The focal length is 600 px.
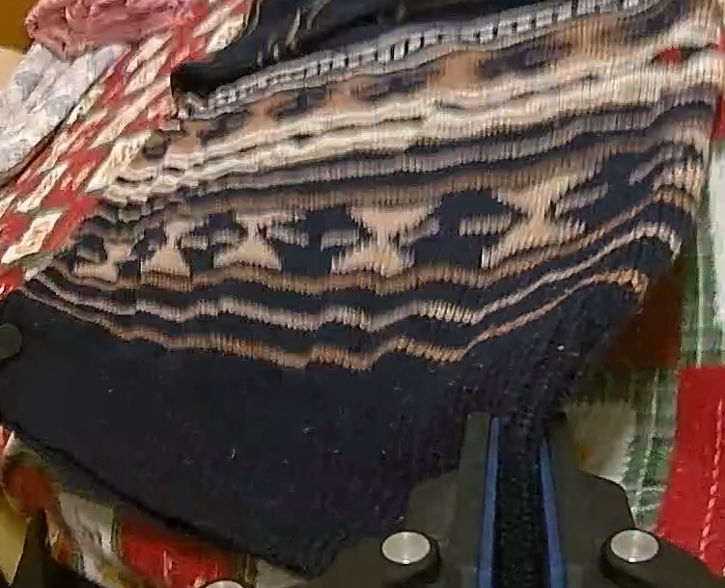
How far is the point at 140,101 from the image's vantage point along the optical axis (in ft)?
2.289

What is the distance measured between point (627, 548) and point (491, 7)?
1.268ft

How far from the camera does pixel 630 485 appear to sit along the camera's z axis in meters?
0.141

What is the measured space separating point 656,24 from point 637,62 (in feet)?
0.108

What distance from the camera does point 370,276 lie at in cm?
24.1

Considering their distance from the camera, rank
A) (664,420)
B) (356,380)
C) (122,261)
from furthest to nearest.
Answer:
(122,261)
(356,380)
(664,420)

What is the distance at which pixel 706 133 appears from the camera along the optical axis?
0.184 m

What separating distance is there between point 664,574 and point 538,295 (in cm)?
12.8

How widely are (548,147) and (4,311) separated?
34.1 cm

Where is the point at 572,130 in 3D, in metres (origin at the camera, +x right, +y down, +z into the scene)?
(0.086, -0.069, 0.230)

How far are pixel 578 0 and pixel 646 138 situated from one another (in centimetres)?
17.2

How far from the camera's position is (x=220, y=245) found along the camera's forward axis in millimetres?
306

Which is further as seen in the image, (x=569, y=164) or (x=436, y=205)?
(x=436, y=205)

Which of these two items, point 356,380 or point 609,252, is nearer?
point 609,252

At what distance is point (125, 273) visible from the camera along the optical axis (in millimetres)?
352

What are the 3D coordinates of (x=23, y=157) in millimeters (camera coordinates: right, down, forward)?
(-564, -207, 834)

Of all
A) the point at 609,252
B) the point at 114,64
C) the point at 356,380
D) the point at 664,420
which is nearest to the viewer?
the point at 664,420

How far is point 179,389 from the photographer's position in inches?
9.97

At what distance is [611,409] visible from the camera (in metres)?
0.158

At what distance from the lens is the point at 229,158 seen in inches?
15.14

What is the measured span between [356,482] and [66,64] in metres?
1.240

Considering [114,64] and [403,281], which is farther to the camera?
[114,64]

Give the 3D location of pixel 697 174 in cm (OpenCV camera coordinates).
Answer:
(10.9, -4.0, 17.1)
